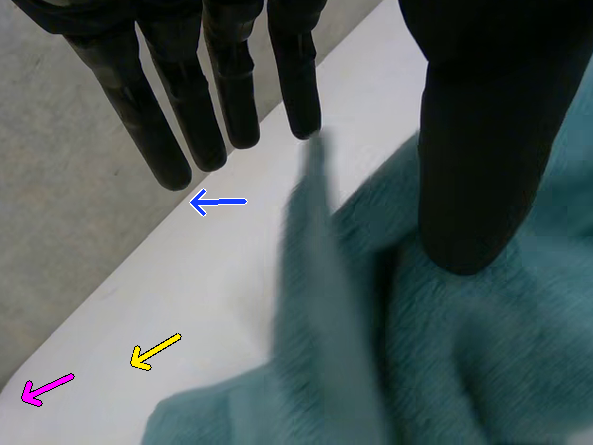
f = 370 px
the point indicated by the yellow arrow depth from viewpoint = 36 centimetres.
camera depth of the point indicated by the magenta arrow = 46 centimetres.
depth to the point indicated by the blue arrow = 57 centimetres.
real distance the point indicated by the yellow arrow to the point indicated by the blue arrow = 27 centimetres.
